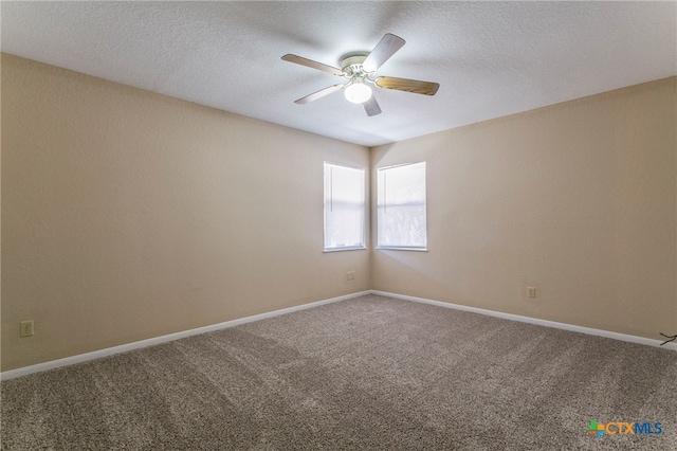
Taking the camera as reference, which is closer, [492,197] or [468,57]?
[468,57]

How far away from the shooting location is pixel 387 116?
3680 mm

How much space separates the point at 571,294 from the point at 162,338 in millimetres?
4047

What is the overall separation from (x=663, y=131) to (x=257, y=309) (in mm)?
4277

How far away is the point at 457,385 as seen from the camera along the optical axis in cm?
213

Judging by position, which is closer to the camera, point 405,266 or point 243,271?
point 243,271

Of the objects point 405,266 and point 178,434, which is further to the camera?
point 405,266

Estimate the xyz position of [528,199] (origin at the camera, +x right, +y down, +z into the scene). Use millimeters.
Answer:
(2108, -288, 3541)

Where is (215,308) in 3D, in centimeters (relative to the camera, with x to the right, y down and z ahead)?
(-130, 88, 337)

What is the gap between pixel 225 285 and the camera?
11.3ft

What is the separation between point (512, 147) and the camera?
12.0 ft

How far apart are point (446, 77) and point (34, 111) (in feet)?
10.7

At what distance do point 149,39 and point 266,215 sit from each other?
2055mm

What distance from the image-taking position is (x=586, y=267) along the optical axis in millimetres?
3160

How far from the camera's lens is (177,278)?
10.2 ft

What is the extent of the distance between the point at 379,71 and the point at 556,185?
7.34 ft

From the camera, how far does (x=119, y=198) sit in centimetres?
279

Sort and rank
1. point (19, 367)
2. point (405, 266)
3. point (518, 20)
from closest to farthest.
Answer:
point (518, 20) → point (19, 367) → point (405, 266)

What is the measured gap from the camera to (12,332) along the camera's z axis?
231 centimetres

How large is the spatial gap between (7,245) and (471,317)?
14.0ft

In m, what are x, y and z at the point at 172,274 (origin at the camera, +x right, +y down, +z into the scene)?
(-1.60, 0.48, 3.09)

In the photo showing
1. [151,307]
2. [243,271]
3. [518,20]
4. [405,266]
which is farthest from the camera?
[405,266]

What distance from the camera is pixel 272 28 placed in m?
2.04
